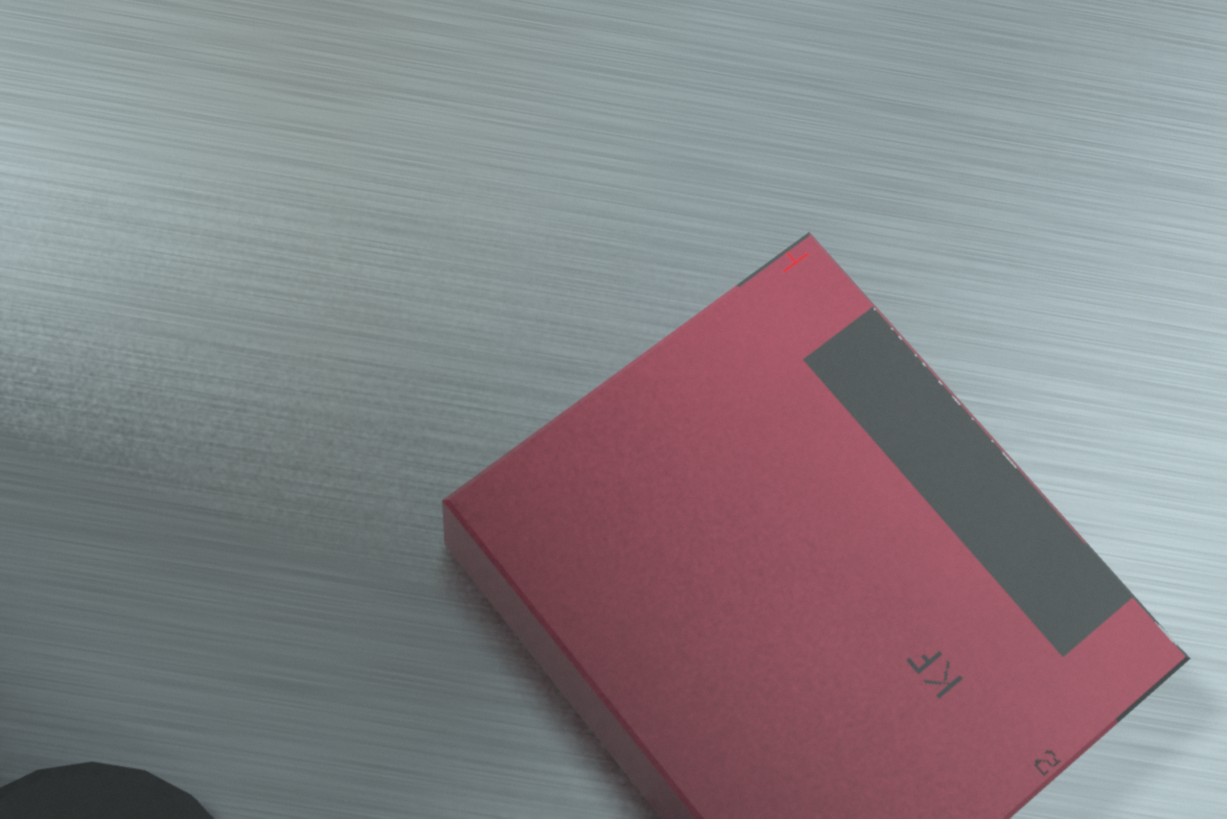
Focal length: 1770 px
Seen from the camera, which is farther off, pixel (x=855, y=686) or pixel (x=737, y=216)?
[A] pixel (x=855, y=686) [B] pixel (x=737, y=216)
[B] pixel (x=737, y=216)
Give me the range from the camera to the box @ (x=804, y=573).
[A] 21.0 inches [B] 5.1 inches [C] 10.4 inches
[C] 10.4 inches
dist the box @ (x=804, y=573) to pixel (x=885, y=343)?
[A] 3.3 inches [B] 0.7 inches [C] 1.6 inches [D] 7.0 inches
[C] 1.6 inches
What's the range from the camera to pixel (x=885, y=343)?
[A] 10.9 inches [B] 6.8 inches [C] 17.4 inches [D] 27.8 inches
[A] 10.9 inches
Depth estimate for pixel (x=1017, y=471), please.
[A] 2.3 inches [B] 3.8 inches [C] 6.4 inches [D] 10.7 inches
[D] 10.7 inches
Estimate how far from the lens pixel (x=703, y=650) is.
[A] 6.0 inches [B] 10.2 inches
[B] 10.2 inches
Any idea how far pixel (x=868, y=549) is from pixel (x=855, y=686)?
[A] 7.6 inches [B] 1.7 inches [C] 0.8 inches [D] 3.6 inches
[C] 0.8 inches
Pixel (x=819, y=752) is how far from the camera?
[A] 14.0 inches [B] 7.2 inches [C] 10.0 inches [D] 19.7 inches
[C] 10.0 inches
